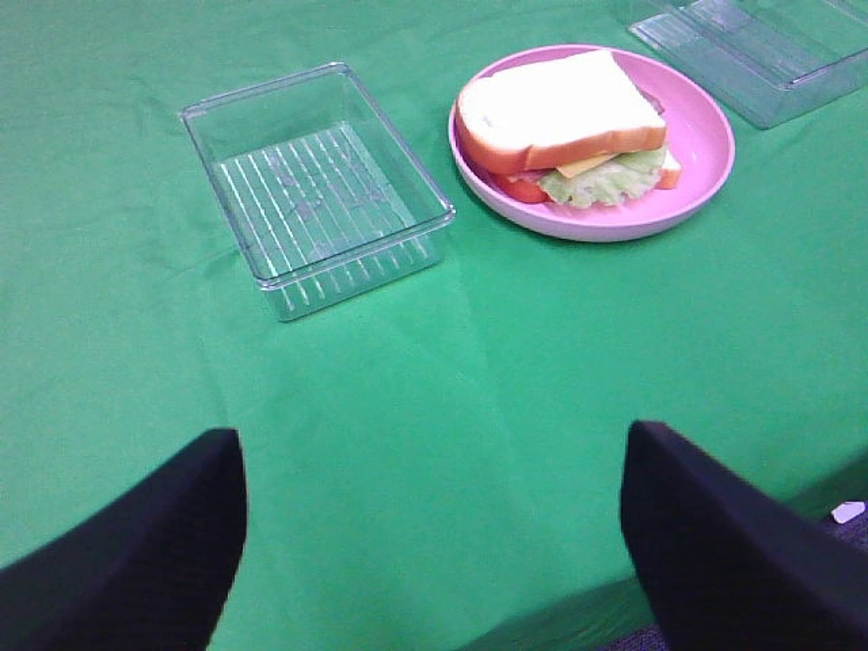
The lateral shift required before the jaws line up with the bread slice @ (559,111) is 9.6 cm to the right.
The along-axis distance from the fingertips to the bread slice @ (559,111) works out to 38.7 cm.
